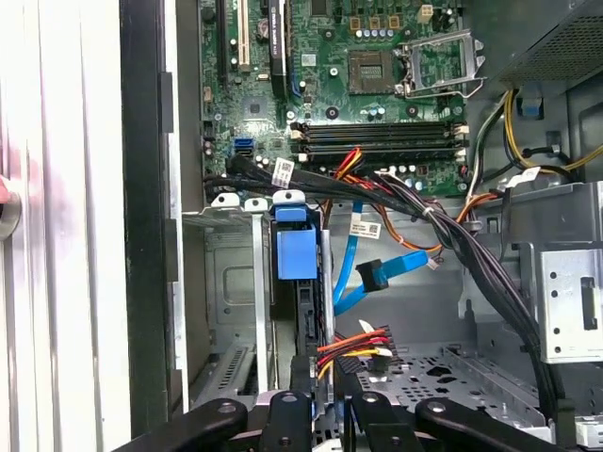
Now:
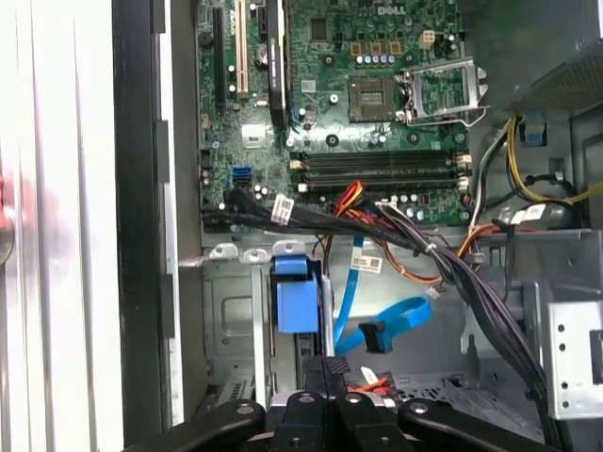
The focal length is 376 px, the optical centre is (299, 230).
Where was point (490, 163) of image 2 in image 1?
[487, 135]
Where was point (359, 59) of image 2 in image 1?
[358, 34]
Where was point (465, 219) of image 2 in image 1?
[463, 190]
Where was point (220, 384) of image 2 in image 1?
[222, 352]
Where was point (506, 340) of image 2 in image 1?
[501, 295]
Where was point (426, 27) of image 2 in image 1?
[424, 2]
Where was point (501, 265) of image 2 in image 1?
[498, 232]
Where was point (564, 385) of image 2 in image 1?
[556, 331]
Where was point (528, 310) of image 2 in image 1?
[524, 279]
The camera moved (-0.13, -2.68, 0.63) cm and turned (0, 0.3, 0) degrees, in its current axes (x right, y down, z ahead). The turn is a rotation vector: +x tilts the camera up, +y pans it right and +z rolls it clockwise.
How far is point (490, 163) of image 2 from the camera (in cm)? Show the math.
Same point in image 1: (487, 135)
Lens distortion: small
With the camera's turn undone = (487, 135) rotated by (0, -0.3, 0) degrees = (485, 135)
Shift in y = 135 - 163 = -28 px
Pixels from centre = 135 - 230 = -95 px
Depth = (focal length × move down - pixels from centre × move ahead) / shift = (376 × (-2.68) - (-95) × 0.63) / (-28) = (-1007.68 - (-59.85)) / (-28) = -947.83 / (-28) = 33.9 cm
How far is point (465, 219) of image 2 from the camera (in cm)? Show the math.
Same point in image 1: (463, 190)
Lens distortion: small
With the camera's turn undone = (463, 190) rotated by (0, -0.3, 0) degrees = (461, 190)
Shift in y = 190 - 219 = -29 px
Pixels from centre = 190 - 230 = -40 px
Depth = (focal length × move down - pixels from centre × move ahead) / shift = (376 × (-2.68) - (-40) × 0.63) / (-29) = (-1007.68 - (-25.2)) / (-29) = -982.48 / (-29) = 33.9 cm
